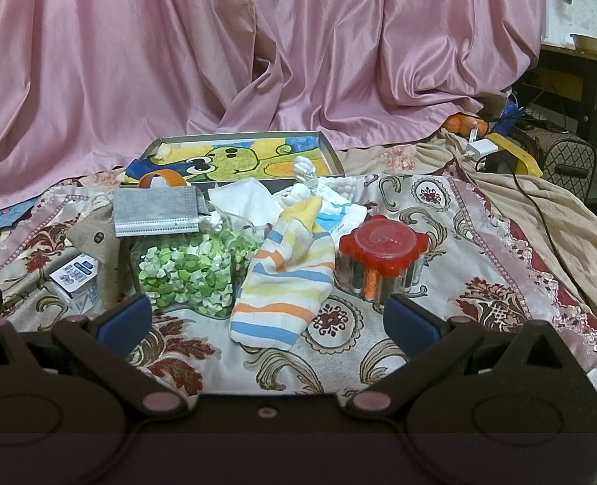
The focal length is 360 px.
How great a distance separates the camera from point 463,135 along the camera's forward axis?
878 mm

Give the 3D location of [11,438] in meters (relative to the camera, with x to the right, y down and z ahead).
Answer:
(-0.045, 0.033, 0.037)

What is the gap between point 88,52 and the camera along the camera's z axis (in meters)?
0.65

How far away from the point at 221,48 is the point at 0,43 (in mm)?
529

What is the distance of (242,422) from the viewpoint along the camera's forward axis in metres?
0.05

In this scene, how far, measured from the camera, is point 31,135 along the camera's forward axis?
630mm

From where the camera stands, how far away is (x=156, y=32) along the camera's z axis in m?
0.71

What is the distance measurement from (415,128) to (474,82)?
8.29 inches

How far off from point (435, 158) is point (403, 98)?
176 millimetres

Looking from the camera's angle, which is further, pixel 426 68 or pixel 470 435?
pixel 426 68

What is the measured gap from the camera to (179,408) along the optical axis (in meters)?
0.06

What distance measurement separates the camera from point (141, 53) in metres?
0.71

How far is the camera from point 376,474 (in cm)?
4.3

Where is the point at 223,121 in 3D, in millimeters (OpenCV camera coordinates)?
(-187, -301, 851)

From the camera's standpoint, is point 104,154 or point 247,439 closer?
point 247,439

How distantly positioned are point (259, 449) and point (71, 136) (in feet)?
2.95

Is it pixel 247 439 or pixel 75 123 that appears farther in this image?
pixel 75 123
